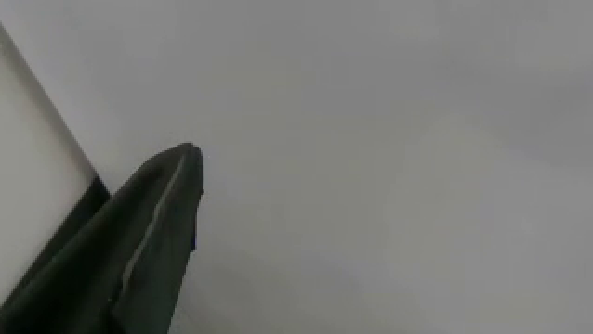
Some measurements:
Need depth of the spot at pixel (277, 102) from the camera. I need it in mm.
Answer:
354 mm.
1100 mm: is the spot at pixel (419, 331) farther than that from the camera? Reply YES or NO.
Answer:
NO.
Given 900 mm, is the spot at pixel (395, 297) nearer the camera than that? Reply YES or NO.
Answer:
YES.
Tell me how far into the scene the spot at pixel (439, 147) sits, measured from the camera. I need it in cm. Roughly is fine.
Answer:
33 cm.
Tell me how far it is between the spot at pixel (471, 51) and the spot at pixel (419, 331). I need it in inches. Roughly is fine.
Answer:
10 in.
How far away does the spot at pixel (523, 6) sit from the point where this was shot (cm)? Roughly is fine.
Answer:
25 cm.
